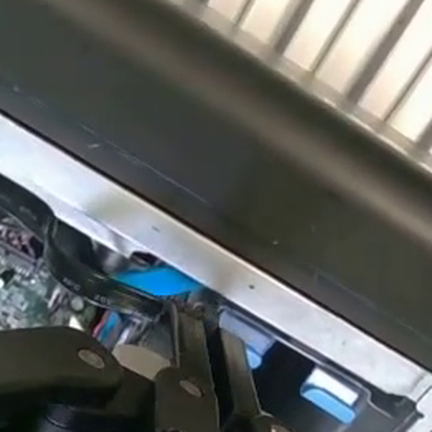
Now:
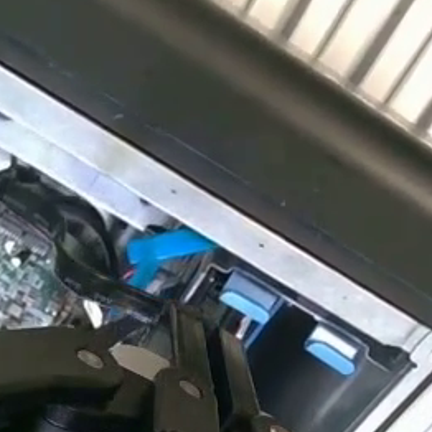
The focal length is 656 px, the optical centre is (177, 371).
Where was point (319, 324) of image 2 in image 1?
[316, 366]
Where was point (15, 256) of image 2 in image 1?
out of view
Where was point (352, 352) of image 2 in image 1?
[352, 397]
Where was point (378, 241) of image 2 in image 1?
[381, 283]
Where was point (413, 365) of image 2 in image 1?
[419, 414]
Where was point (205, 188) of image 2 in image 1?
[189, 224]
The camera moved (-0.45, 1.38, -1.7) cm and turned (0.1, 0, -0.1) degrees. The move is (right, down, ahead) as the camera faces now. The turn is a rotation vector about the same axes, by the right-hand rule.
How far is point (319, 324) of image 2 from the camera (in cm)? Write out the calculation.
Match in image 1: (316, 366)
Lens distortion: small
With the camera's turn undone = (316, 366) rotated by (-0.1, 0, 0.1) degrees = (316, 367)
Disparity in y = 367 - 324 = 43 px
Pixels from centre = 367 - 371 = -4 px
Depth = (focal length * move down - pixels from centre * move ahead) / disparity = (656 * 1.38 - (-4) * (-1.7)) / 43 = (905.28 - 6.8) / 43 = 898.48 / 43 = 20.9 cm
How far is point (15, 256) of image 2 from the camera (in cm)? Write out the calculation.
Match in image 1: out of view, so can't triangulate
Depth by eye ~ 35.5 cm
